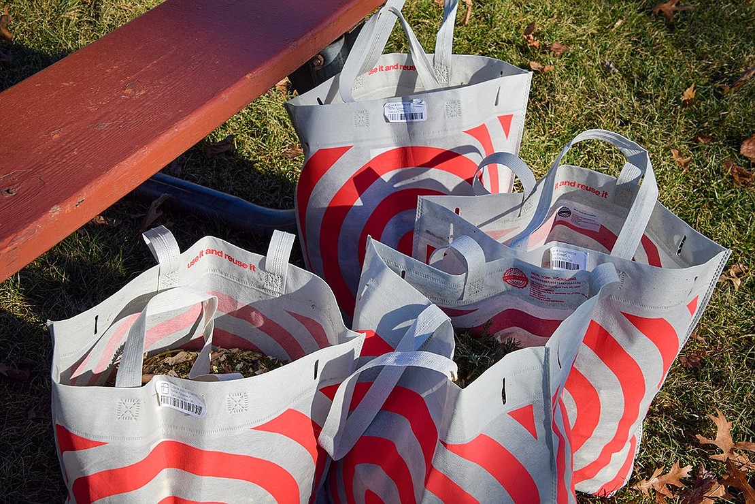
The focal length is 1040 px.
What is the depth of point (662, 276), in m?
1.269
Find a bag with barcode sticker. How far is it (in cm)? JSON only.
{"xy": [618, 320], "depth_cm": 133.1}
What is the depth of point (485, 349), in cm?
131.6
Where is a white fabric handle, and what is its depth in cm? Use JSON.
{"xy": [383, 385], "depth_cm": 122.9}
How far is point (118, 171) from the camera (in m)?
1.207
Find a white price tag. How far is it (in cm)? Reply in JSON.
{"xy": [179, 399], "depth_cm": 115.6}
